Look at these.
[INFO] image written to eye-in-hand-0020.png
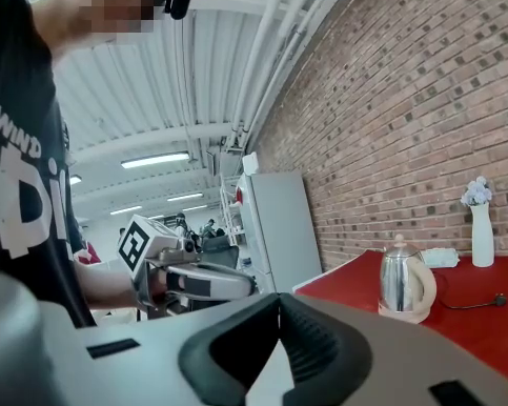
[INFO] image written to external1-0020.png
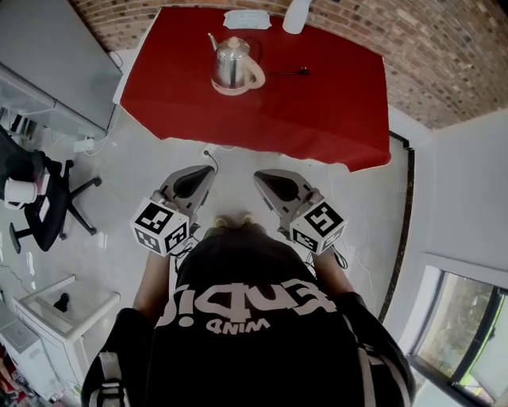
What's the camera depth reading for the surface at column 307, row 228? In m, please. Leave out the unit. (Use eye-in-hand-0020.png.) 1.39
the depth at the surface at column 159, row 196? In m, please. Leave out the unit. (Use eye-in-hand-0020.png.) 4.18
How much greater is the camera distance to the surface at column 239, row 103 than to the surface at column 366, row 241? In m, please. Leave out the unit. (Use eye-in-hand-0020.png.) 1.01
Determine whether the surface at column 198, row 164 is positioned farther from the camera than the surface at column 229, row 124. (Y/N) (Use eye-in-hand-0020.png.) Y
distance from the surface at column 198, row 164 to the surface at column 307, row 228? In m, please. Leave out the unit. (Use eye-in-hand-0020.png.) 3.31
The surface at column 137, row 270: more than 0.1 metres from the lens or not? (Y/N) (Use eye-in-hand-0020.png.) Y
